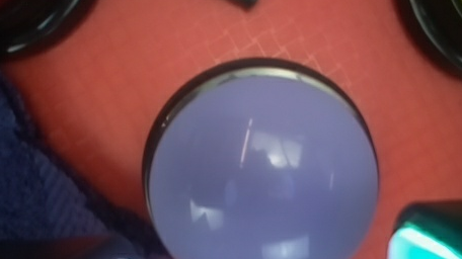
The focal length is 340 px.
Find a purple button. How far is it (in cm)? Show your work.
Position in the image: (261, 190)
Edge pixels: (149, 211), (371, 148)
Size in pixels = sqrt((371 - 149)^2 + (211 - 148)^2) = 231 px
Actual size: about 7.2 cm
Depth = focal length * actual size / size in pixels = 340 * 7.2 / 231 = 10.6 cm
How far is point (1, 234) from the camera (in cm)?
11.4
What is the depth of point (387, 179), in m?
0.141
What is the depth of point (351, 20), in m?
0.133
